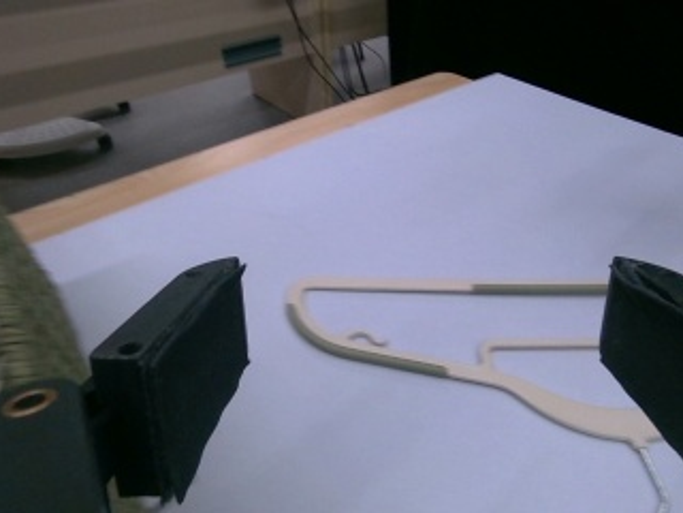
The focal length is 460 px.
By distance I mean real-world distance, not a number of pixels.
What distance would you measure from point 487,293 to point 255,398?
0.178m

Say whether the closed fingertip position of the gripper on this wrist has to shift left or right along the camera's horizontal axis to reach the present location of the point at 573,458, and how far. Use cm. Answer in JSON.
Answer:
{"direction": "right", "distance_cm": 10.7}

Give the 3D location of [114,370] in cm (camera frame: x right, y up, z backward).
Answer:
(-3.0, -1.5, -6.4)

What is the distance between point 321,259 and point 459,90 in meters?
0.384

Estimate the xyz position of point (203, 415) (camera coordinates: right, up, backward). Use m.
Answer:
(-0.023, -0.027, -0.079)

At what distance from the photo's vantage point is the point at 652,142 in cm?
50.1

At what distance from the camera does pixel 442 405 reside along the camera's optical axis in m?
0.268

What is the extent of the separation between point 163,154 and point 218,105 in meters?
0.454

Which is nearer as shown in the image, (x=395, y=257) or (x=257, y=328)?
(x=257, y=328)

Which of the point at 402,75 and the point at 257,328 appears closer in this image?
the point at 257,328

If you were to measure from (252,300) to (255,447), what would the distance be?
0.371 ft

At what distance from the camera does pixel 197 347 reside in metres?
0.076

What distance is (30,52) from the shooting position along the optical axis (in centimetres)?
119.7

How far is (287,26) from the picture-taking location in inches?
60.72

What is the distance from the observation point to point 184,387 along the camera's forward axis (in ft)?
0.238

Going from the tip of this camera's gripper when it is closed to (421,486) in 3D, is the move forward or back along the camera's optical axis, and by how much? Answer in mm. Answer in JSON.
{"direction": "forward", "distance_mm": 122}

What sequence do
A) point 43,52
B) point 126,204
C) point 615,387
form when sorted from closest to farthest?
point 615,387, point 126,204, point 43,52

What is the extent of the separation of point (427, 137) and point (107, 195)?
1.133ft

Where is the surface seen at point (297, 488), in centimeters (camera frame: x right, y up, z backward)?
(-2.2, -11.8, -23.8)

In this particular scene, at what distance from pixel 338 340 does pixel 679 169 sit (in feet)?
1.343

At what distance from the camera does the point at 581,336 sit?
11.78 inches

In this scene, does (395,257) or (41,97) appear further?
(41,97)

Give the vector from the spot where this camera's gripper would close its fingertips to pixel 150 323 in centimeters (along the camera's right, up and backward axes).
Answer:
(-4.7, -0.3, 4.0)

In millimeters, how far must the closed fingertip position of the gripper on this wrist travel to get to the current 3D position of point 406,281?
236

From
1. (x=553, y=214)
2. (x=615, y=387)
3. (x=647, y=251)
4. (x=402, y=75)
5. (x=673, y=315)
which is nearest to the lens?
(x=673, y=315)

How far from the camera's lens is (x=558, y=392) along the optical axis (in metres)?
0.270

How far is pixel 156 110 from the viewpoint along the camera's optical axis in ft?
6.764
